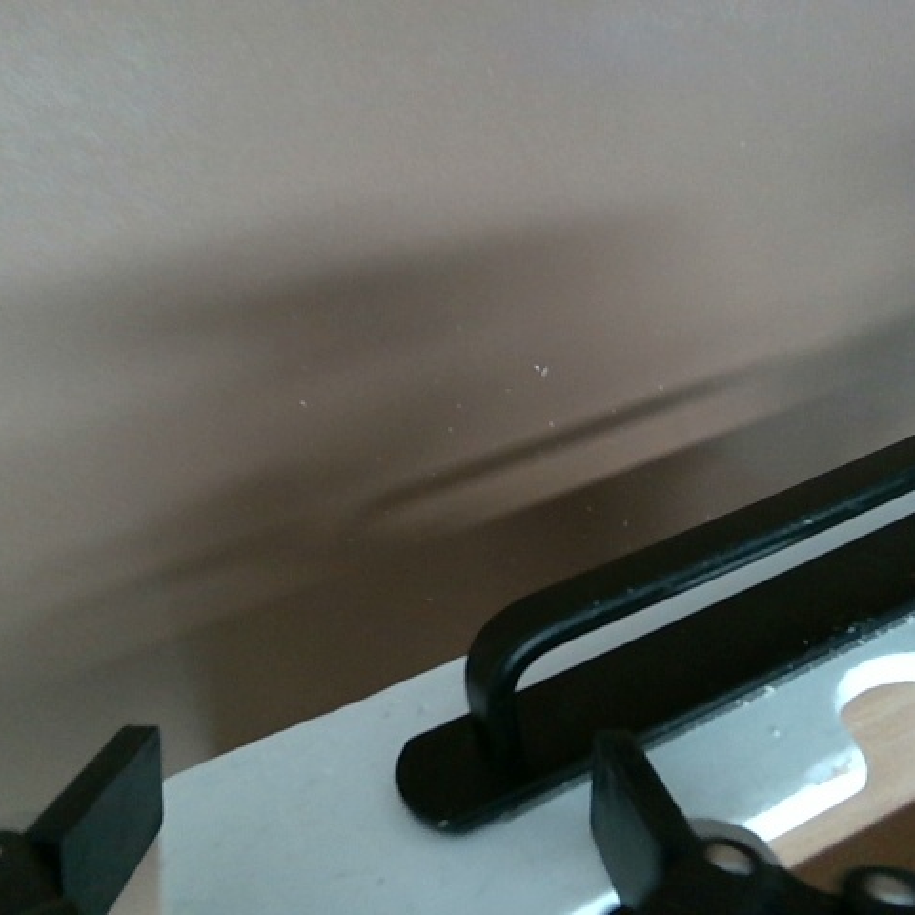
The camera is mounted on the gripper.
Could you work out how far sideways the hand must move to line up with the handle seen at (656, 572)?
(a) 6 cm to the right (b) 6 cm to the left
a
In camera terms, does the TCP go up or down to point at the handle seen at (656, 572)?
(a) up (b) down
a
